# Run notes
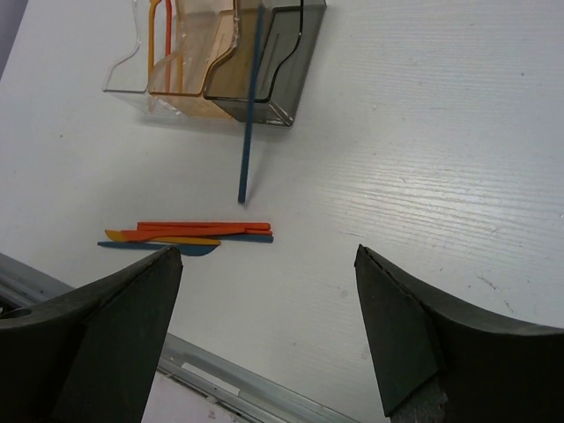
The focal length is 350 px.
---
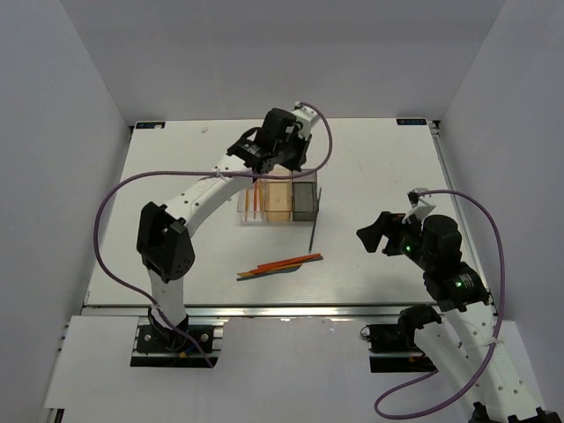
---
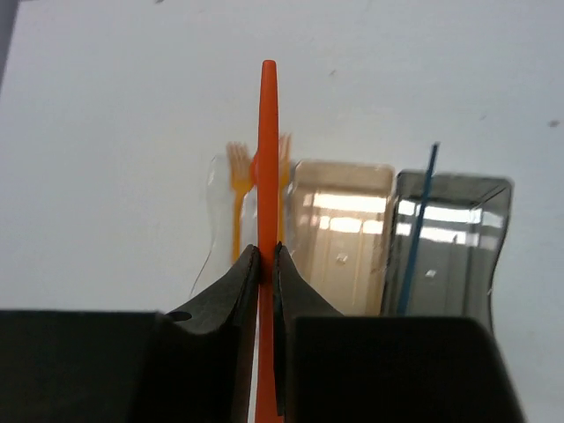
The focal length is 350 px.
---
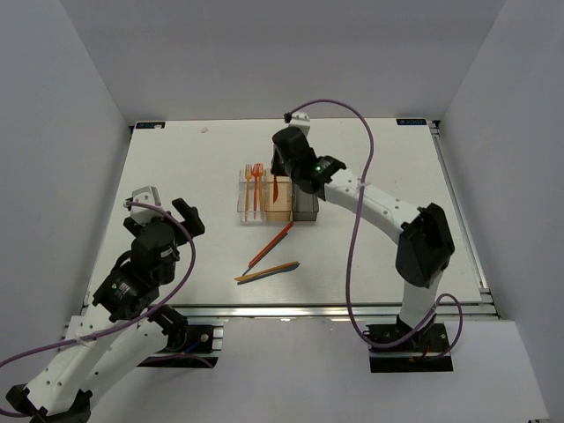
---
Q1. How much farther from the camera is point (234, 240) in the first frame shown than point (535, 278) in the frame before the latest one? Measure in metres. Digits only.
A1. 0.089

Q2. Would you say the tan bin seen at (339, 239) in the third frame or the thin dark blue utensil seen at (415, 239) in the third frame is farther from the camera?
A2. tan bin

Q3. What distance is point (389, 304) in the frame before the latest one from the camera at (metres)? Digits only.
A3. 0.307

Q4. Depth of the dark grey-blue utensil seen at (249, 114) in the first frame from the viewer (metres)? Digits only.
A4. 0.364

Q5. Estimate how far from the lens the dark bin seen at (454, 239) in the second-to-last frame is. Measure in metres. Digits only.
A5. 0.309

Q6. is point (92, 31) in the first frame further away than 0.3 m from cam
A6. yes

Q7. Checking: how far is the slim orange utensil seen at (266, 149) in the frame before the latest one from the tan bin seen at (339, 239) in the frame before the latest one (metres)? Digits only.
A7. 0.224

